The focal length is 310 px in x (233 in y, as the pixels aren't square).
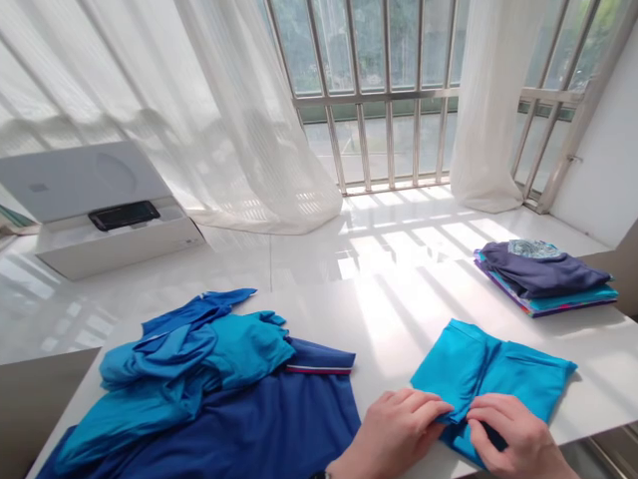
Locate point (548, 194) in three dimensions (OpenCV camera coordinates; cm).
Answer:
(73.9, -19.9, 88.7)

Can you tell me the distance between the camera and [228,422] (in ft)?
1.360

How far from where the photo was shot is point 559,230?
0.867 metres

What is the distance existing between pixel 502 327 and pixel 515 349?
2.49 inches

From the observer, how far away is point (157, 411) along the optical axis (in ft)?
1.418

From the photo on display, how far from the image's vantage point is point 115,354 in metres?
0.557

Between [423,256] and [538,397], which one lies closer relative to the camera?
[538,397]

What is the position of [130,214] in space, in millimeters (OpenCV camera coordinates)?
(-570, -95, 1127)

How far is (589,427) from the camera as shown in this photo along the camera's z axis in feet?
1.003

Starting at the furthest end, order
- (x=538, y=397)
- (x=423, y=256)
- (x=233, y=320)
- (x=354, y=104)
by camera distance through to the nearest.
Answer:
(x=354, y=104), (x=423, y=256), (x=233, y=320), (x=538, y=397)

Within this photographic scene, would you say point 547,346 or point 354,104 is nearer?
point 547,346

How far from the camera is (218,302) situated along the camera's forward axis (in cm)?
65.6

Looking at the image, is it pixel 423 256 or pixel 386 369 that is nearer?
pixel 386 369

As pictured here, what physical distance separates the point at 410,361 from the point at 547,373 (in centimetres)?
19.9

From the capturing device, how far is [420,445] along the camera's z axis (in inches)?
12.20

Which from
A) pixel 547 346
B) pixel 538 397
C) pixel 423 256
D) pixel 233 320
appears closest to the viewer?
pixel 538 397

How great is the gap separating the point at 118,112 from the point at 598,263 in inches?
56.52

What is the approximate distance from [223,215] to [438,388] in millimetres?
1052

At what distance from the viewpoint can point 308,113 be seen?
1.057 m

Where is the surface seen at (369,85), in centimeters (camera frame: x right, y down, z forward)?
(16.1, -61.7, 98.6)

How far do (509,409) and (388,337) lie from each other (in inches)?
8.66

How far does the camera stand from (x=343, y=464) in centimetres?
30.6

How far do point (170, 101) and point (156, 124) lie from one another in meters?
0.105
